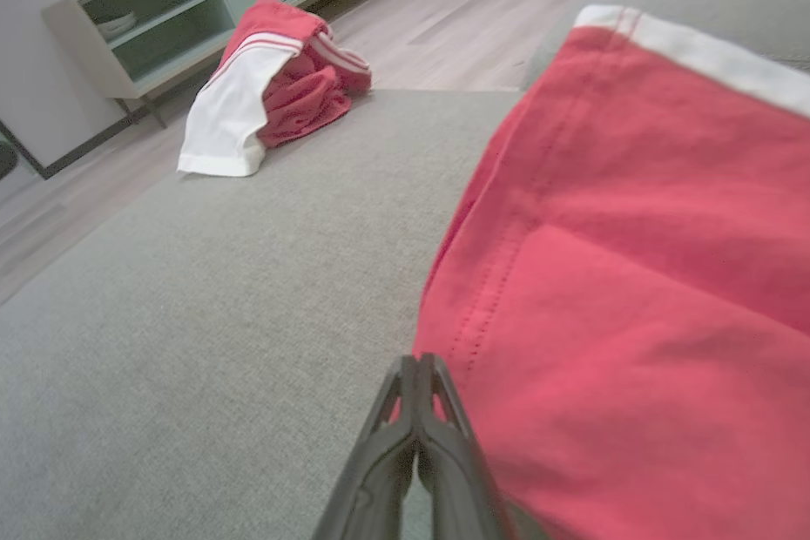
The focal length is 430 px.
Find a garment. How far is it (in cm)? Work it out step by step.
Location: (282, 84)
Edge pixels: (235, 175), (323, 21)
Apparent span = √((323 − 235)² + (175 − 21)²) = 177 px
True span ≈ 15.8 cm
Distance = focal length × true span / apparent span = 430 × 15.8 / 177 = 38.4 cm
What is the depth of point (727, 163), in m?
0.118
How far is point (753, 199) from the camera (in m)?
0.113
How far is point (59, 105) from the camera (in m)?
1.760
